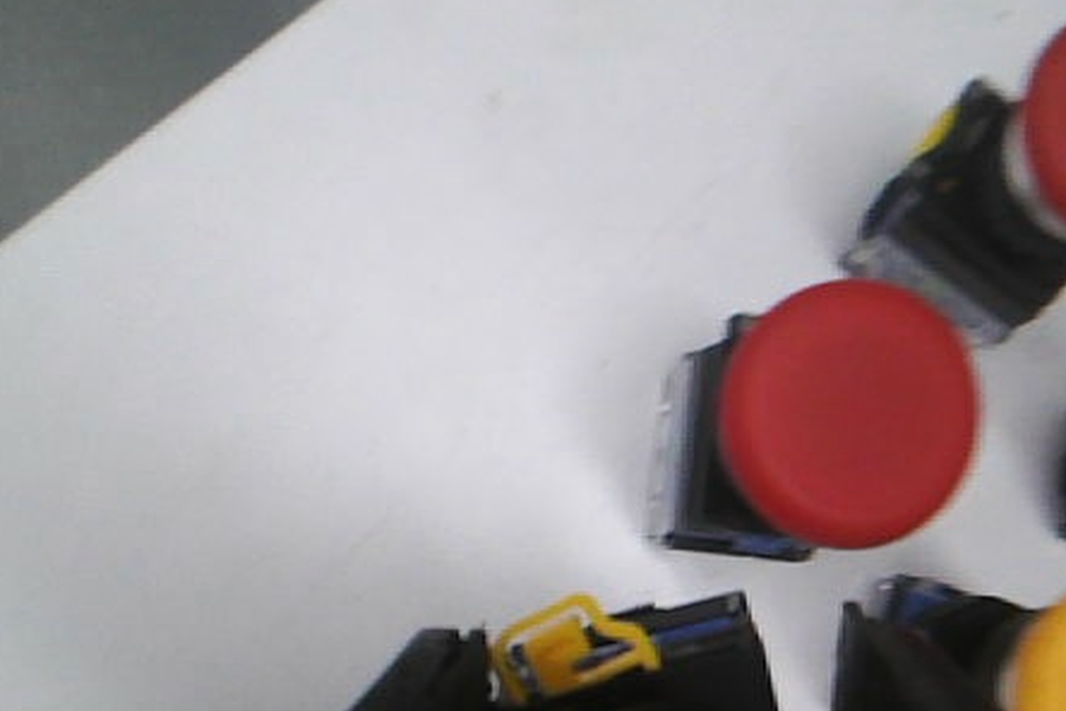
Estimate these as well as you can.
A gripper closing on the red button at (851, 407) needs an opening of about 1.4 in.
